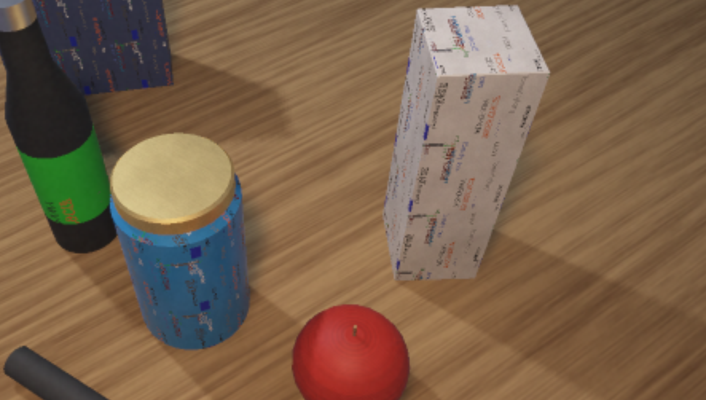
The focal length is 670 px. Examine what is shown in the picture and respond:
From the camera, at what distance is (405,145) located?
0.501 meters

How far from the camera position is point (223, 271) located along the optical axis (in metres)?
0.442

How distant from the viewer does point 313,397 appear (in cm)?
43.6

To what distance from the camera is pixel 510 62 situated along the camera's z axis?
0.418 metres

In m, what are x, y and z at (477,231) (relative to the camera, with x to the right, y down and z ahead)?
(0.091, 0.024, 0.521)

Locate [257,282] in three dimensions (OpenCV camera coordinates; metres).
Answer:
(-0.080, 0.069, 0.547)

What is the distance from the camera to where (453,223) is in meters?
0.511

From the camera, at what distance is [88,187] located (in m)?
0.505

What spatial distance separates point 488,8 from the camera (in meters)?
0.457

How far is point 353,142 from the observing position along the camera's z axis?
2.193 feet

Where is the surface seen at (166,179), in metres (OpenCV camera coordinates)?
(-0.118, -0.013, 0.410)

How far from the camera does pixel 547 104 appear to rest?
72.6cm
